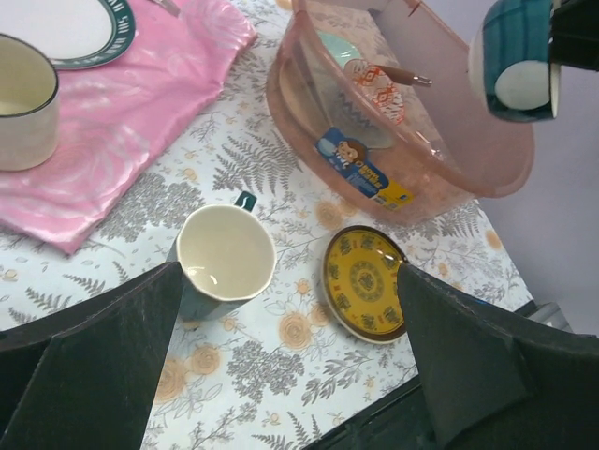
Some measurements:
Q: If the hand keeps moving straight where it points, how far until the fingertips are level with the pink cloth at (125, 108) (centimetres)? Tell me briefly.
A: Close to 29.2 cm.
Q: Advance the TCP 10 cm along its approach direction: would it remain short of the cream mug at (28, 75)?
A: Yes.
Q: For alignment with the pink cloth at (125, 108), would you move the gripper left or right? Tell me briefly.
A: The answer is left.
Q: How far forward, along the gripper's axis, is the yellow plate at (362, 260) from the tips of the jaws (centimetres)? Tell me briefly.
A: The yellow plate at (362, 260) is 20.0 cm ahead.
Q: How far left/right must the TCP travel to sit in line with the yellow plate at (362, 260) (centimetres)? Tell me briefly.
A: Something like 9.4 cm right.
Q: How far is the cream mug at (28, 75) laterally from where the fingertips are (centimetres)? Tell me briefly.
A: 23.7 cm left, roughly.
